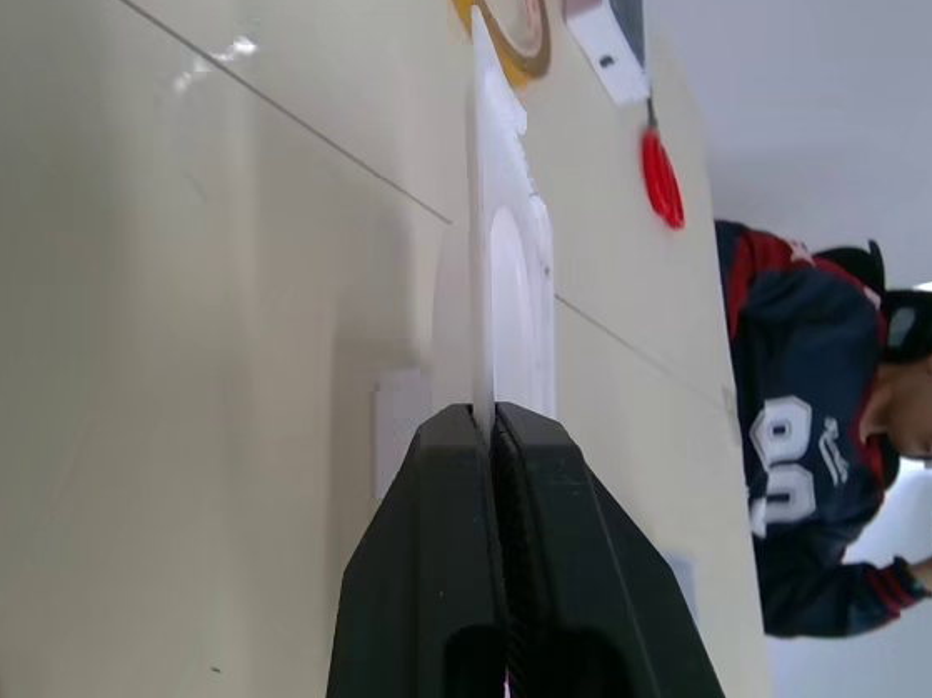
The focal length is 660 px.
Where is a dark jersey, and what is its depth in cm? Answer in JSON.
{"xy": [807, 330], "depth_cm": 90.3}
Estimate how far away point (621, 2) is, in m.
0.448
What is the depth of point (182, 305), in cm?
16.1
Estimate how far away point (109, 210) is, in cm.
14.9
